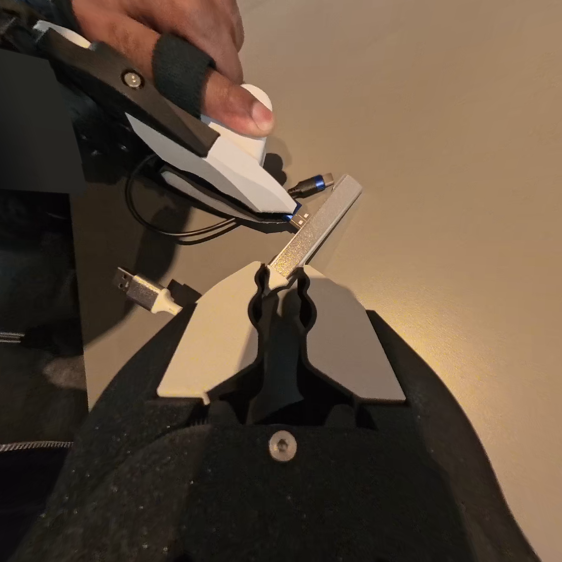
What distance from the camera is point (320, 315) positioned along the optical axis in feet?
0.30

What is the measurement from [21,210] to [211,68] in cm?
12.2

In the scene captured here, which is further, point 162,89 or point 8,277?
point 8,277

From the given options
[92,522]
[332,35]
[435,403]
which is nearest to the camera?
[92,522]

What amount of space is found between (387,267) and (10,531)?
0.26m

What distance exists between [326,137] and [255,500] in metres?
0.21

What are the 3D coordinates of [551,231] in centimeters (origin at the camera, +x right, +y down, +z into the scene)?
(14.8, -2.7, 12.9)

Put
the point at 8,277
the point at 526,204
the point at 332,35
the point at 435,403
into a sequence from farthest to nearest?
the point at 332,35 > the point at 8,277 > the point at 526,204 > the point at 435,403

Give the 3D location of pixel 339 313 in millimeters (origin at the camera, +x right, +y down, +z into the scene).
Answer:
(23, 13, 93)

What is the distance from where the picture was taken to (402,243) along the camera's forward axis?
14.9cm

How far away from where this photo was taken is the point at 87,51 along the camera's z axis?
94 millimetres

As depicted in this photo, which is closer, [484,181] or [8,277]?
[484,181]

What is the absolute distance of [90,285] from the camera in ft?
0.70

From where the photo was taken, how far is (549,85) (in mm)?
146

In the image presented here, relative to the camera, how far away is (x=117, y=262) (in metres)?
0.21

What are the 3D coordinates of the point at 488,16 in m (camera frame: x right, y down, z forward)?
(0.148, -0.189, 0.169)

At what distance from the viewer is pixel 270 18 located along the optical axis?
0.23m

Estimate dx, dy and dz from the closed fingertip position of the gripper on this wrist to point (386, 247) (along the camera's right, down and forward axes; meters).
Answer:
(0.067, -0.013, 0.007)

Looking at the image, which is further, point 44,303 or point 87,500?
point 44,303

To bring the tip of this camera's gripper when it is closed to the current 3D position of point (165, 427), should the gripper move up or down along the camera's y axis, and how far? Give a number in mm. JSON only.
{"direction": "down", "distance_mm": 43}

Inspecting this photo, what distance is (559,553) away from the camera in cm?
10.1

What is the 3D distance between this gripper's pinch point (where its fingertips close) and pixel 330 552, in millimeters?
119

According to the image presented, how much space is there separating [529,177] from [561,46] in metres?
0.10

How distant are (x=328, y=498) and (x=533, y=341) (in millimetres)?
143

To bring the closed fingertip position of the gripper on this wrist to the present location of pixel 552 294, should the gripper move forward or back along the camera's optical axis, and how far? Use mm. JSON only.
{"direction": "back", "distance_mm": 22}

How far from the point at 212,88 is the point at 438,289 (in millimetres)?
160

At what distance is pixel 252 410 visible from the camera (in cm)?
15.0
